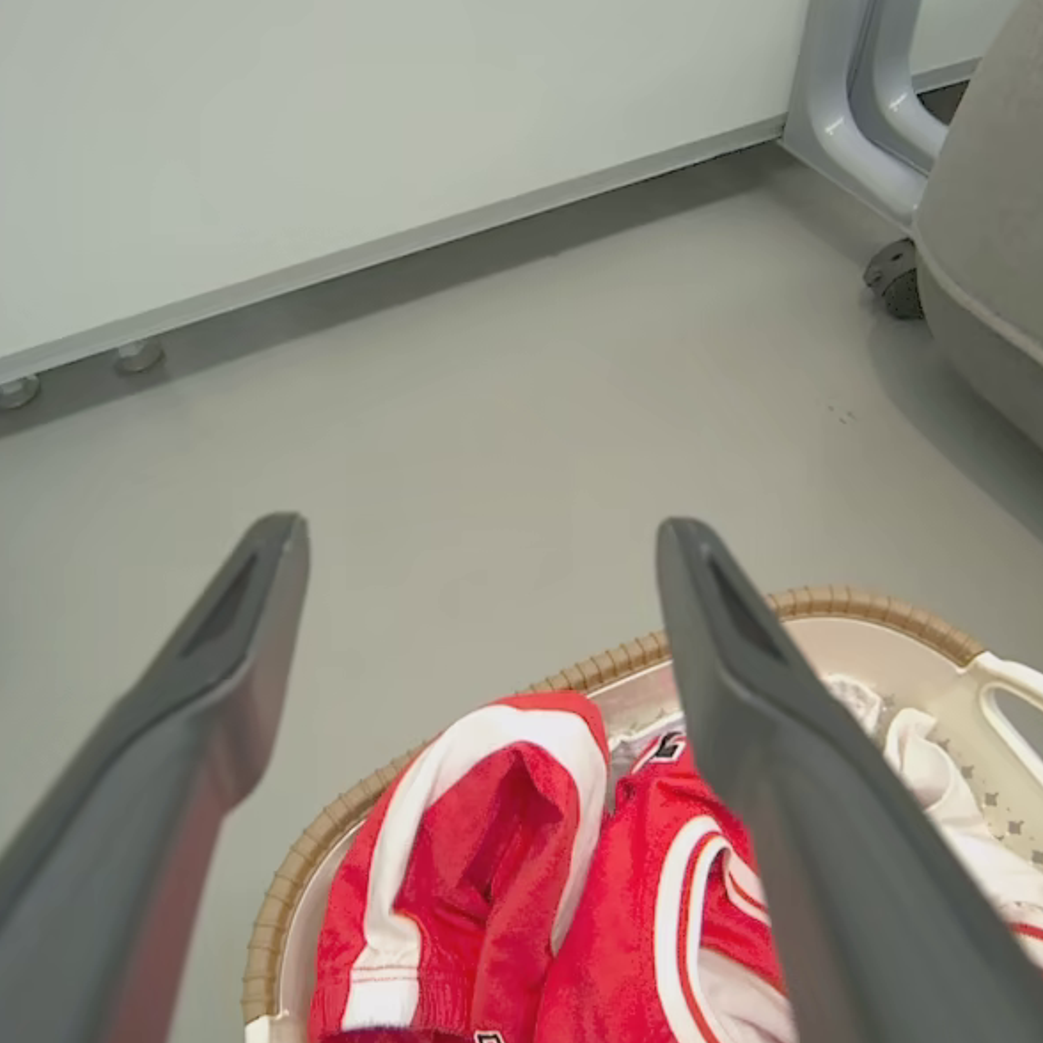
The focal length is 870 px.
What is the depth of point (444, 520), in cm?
60.4
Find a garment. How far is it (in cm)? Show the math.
Pixel: (454, 893)
Edges: (332, 887), (557, 945)
Size in the image = √((557 − 332)² + (945 − 887)²) = 232 px
Actual size ≈ 8.4 cm
Depth = focal length × actual size ÷ size in the image = 870 × 8.4 ÷ 232 = 31.5 cm
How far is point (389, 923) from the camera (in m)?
0.306
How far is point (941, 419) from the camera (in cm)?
62.4
